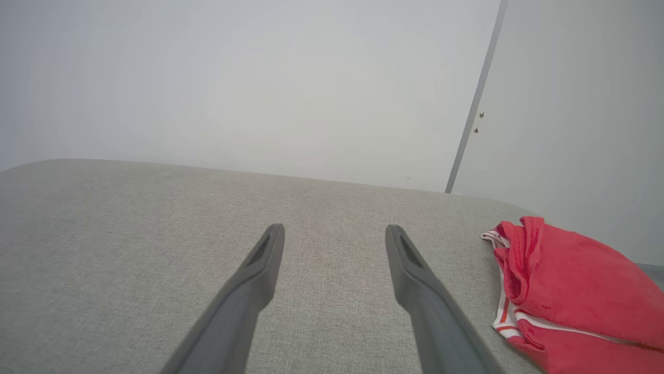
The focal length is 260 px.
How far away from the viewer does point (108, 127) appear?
2.220ft

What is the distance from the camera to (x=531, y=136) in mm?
644

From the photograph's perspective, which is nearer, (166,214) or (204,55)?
(166,214)

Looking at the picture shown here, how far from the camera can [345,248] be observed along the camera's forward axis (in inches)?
11.72

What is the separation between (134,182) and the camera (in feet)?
1.41

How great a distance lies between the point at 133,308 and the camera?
0.22 meters

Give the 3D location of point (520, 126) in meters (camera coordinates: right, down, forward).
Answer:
(0.476, -0.151, 0.637)

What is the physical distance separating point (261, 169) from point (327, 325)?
0.54 m

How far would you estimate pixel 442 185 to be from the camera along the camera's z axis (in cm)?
66.2

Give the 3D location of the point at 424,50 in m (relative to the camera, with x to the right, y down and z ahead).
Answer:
(0.197, -0.288, 0.537)

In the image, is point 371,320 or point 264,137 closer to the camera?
point 371,320

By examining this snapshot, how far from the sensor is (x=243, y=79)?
0.60 meters

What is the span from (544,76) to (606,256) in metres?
0.51

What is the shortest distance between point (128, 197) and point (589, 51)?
3.138ft

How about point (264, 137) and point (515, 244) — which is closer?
point (515, 244)

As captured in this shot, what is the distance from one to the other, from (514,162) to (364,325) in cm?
67.6

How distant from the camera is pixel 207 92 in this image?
617mm

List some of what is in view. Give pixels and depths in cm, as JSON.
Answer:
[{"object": "shirt", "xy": [565, 291], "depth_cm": 22.8}]
